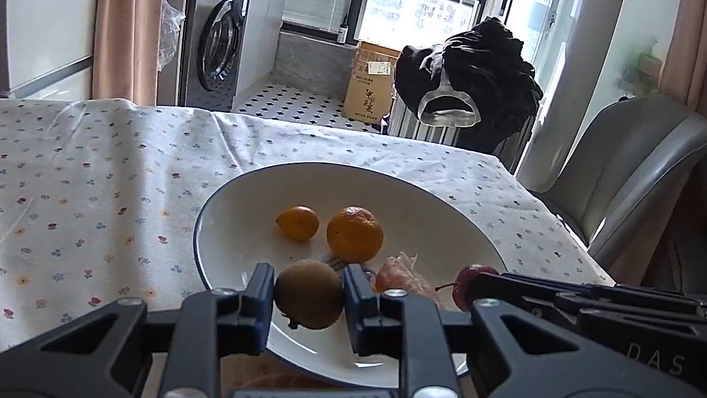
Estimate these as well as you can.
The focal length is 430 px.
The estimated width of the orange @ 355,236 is 3.7 centimetres.
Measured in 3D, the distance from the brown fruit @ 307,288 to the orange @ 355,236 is 16.0 centimetres.
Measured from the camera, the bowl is 27.8 centimetres away.
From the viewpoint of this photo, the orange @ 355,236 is 28.7 centimetres away.
